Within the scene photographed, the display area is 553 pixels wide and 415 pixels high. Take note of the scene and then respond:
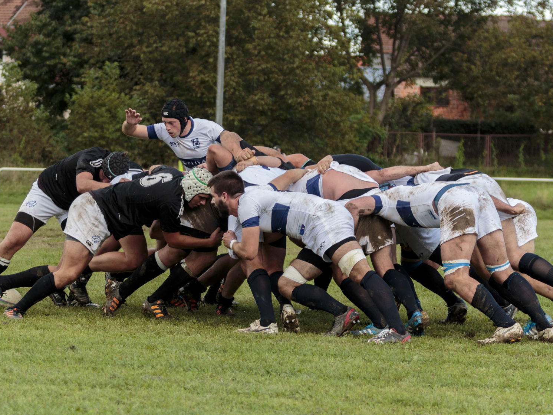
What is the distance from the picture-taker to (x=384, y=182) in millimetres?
13897

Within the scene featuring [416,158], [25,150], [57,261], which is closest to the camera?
[57,261]

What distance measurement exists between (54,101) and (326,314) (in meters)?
52.9

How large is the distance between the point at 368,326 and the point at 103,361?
3.14 m

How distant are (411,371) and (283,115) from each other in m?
43.6

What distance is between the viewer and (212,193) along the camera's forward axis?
469 inches

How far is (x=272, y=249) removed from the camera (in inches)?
521

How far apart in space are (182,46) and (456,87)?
106 feet

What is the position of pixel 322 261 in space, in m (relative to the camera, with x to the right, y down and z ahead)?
(0.42, 0.49, 12.29)

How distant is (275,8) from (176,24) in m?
3.79

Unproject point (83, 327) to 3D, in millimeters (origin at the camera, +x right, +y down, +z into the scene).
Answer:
(-1677, 1038, 11887)

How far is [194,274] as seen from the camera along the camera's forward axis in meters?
13.2

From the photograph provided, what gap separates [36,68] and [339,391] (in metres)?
57.3

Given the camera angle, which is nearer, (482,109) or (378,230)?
(378,230)

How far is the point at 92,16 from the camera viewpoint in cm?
5614

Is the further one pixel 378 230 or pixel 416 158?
pixel 416 158

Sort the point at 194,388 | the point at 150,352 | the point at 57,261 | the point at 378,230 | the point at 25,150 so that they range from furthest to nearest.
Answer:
the point at 25,150, the point at 57,261, the point at 378,230, the point at 150,352, the point at 194,388

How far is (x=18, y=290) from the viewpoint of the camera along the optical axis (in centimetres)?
1568

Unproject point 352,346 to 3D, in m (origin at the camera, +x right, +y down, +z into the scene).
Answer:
(0.60, 1.09, 10.72)

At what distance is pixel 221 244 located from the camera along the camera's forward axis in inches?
532

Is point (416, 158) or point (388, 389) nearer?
point (388, 389)

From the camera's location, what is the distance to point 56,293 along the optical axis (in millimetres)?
14559

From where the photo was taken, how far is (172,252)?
43.9ft
